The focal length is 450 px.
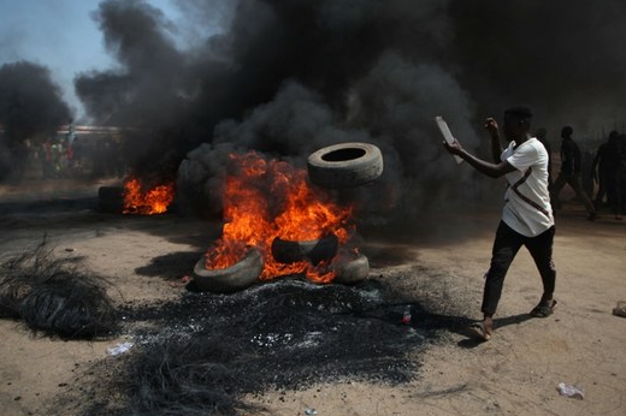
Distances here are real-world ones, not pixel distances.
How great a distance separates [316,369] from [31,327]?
10.6 feet

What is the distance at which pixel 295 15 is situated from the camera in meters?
15.2

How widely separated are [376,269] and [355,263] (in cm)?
98

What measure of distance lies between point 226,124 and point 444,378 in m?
10.4

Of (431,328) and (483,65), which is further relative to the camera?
(483,65)

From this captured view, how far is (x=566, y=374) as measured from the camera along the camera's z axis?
4.09 metres

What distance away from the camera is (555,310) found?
547 cm

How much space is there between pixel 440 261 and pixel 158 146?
1262 centimetres

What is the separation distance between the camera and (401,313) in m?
5.54

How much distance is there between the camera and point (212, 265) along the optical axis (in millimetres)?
6832

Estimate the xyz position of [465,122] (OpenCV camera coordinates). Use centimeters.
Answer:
(435, -246, 1291)

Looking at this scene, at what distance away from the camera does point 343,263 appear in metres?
6.52

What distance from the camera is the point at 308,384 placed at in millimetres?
3945

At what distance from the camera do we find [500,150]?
543 cm

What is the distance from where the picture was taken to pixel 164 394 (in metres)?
3.63

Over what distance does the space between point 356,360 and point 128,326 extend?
2681 mm

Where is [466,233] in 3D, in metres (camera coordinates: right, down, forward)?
(3.51, 0.59, 10.39)

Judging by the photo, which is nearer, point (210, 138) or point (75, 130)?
point (210, 138)

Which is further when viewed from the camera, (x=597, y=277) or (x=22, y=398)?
(x=597, y=277)

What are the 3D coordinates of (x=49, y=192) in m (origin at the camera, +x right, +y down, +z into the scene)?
(-11.42, -0.66, 19.76)

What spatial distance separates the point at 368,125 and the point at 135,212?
767cm

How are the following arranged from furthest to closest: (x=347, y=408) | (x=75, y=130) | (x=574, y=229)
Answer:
1. (x=75, y=130)
2. (x=574, y=229)
3. (x=347, y=408)

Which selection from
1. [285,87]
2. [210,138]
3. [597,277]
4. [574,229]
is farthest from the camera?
[210,138]
